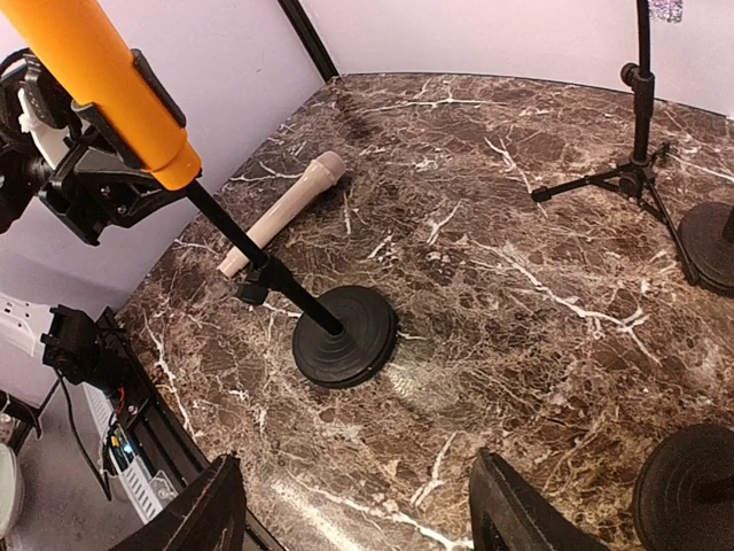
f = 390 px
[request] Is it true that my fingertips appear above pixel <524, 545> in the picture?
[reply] Yes.
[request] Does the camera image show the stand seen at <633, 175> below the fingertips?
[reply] No.
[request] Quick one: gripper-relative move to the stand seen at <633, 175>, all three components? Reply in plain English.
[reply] Roughly 262 mm to the right, 44 mm up and 253 mm forward.
